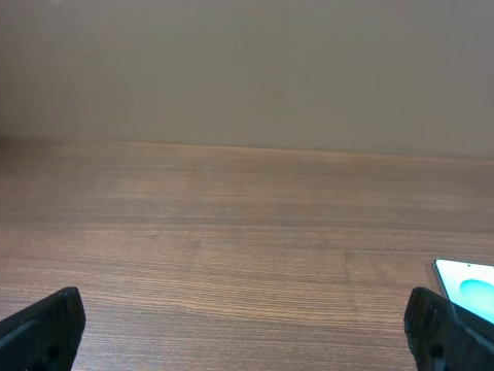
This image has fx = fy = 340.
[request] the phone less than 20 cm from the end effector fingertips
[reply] no
